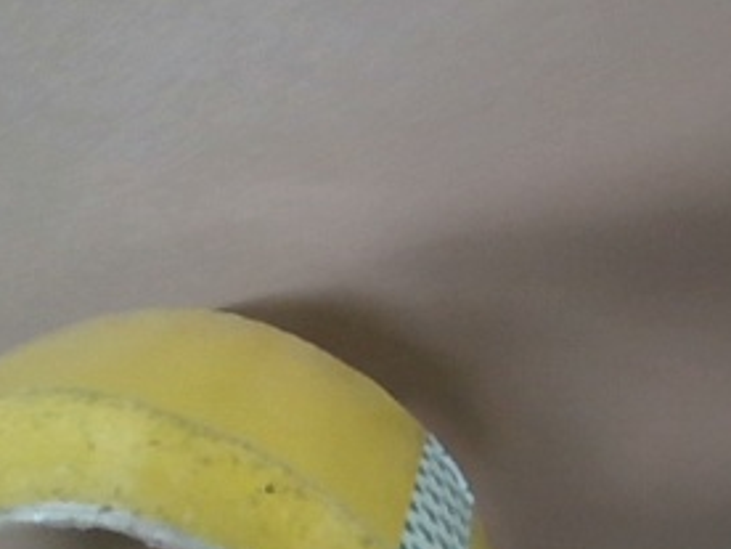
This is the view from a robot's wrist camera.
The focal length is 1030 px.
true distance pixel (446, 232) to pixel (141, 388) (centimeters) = 8.7
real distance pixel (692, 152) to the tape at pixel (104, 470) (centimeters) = 12.2
